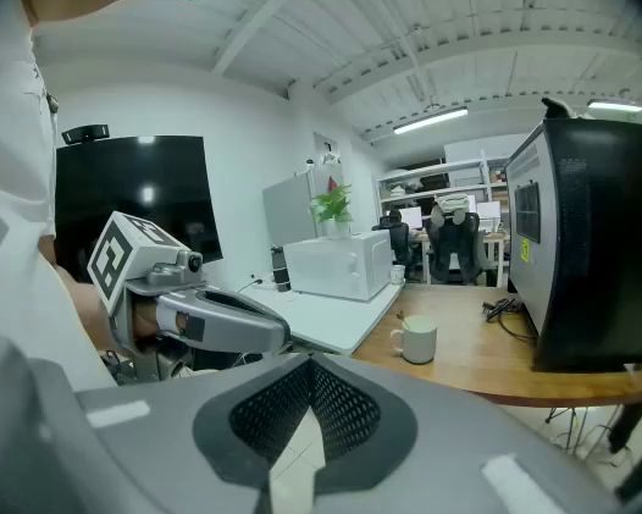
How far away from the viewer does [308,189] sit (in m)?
1.265

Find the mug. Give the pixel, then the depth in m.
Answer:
(418, 340), 0.364 m

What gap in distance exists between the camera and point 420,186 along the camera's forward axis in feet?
12.845

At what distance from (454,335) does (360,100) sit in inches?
123.58

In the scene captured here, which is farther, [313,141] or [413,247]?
[413,247]

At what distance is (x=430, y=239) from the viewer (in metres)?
1.716

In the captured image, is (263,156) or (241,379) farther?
(263,156)

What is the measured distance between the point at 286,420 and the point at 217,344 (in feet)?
0.239

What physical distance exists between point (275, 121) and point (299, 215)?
114.9cm

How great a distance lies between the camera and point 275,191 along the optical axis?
1.431 meters

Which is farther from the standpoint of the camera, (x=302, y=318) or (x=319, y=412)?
(x=302, y=318)

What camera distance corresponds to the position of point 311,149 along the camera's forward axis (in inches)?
71.79

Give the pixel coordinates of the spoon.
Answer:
(404,318)

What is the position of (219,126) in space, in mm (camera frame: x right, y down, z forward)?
(-802, -1060, 1197)

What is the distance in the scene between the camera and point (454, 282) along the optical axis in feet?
5.170

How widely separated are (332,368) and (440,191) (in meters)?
3.342

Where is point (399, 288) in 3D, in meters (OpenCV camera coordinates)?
(0.356, 0.141, 0.793)

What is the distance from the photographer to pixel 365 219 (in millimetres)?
2857

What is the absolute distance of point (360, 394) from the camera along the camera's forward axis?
0.065 m
